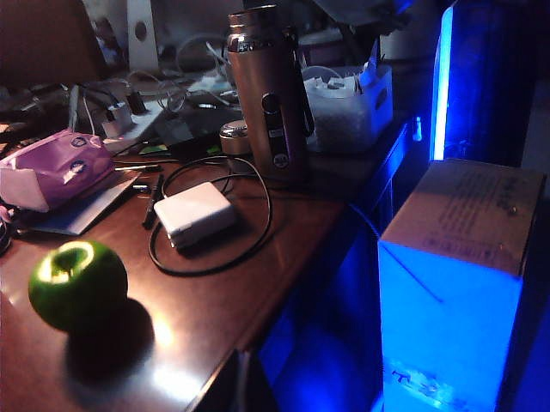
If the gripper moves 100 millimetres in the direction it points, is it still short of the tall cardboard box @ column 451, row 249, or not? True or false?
true

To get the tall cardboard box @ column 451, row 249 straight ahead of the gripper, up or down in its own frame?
down

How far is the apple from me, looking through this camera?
331 millimetres

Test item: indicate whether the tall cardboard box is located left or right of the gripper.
right

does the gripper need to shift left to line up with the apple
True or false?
true

